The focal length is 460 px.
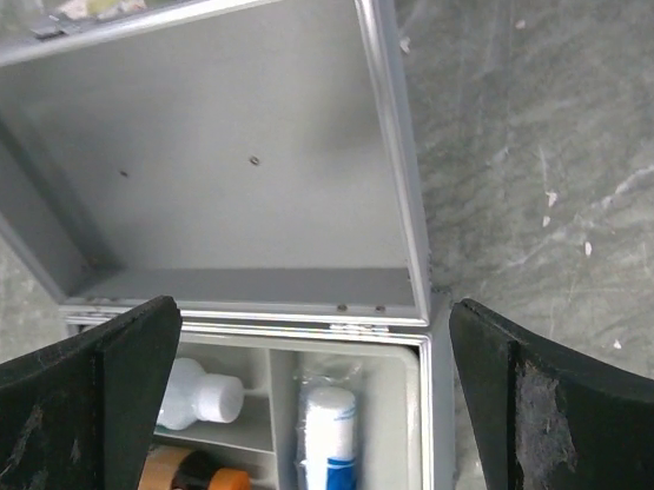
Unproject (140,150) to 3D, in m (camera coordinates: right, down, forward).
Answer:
(-0.102, -0.052, 0.255)

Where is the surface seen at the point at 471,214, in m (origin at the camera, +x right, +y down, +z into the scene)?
(0.103, -0.021, 0.327)

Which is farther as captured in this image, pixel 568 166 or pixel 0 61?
pixel 568 166

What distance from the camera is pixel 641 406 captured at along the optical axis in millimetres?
61

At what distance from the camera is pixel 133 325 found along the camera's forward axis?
113 millimetres

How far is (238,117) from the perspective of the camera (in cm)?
22.9

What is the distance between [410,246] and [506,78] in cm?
17.6

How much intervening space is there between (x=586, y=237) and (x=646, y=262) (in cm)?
3.8

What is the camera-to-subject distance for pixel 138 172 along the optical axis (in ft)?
0.873

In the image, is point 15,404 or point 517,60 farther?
point 517,60

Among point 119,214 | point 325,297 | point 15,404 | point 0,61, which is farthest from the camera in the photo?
point 119,214

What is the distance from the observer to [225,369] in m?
0.310

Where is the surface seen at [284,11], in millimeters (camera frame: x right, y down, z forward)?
(-18, -98, 195)

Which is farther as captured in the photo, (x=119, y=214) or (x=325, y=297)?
(x=119, y=214)

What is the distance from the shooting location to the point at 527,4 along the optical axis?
0.299 meters

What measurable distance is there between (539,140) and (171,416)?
0.299 metres

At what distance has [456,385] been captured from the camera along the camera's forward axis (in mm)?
343

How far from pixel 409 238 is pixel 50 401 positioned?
0.149m

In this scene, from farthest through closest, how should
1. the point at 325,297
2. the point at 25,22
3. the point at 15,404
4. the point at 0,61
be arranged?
1. the point at 25,22
2. the point at 325,297
3. the point at 0,61
4. the point at 15,404

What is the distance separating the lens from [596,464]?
0.071 m

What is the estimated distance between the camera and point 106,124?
9.75 inches

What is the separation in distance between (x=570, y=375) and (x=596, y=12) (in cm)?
29.2
